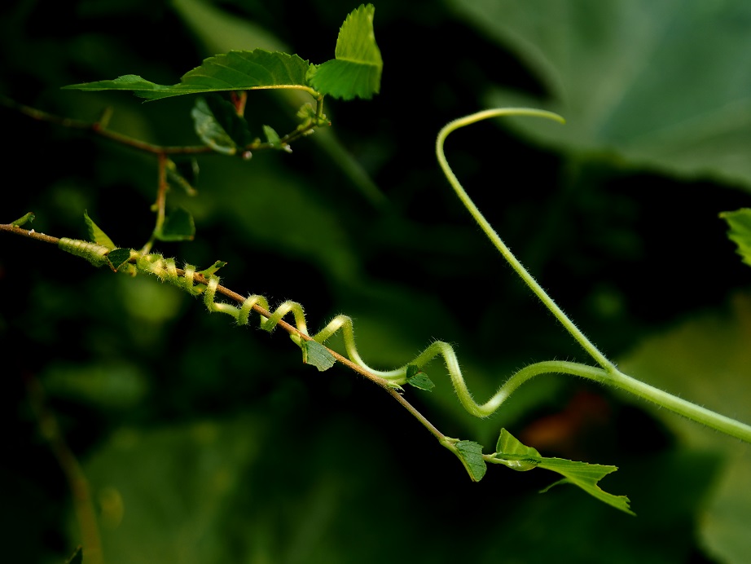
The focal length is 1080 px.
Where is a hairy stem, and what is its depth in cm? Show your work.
Position in the image: (494, 235)
Opposite edges: (463, 117), (604, 367)
Apparent size = √((604 − 463)² + (367 − 117)²) = 287 px
Actual size ≈ 4.8 cm
Depth = focal length × actual size ÷ apparent size = 1080 × 4.8 ÷ 287 = 18.1 cm
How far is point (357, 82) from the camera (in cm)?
16.5
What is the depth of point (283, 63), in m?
0.171
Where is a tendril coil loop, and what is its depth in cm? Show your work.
Position in the image: (327, 332)
Opposite edges: (63, 247), (600, 377)
Apparent size = √((600 − 63)² + (377 − 247)²) = 553 px
Actual size ≈ 9.2 cm
Depth = focal length × actual size ÷ apparent size = 1080 × 9.2 ÷ 553 = 18.0 cm
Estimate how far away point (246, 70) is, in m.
0.172
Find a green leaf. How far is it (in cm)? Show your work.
Position in the image: (219, 76)
Opposite edges: (65, 88), (309, 66)
Apparent size = √((309 − 65)² + (88 − 66)²) = 245 px
Actual size ≈ 3.9 cm
Depth = focal length × actual size ÷ apparent size = 1080 × 3.9 ÷ 245 = 17.2 cm
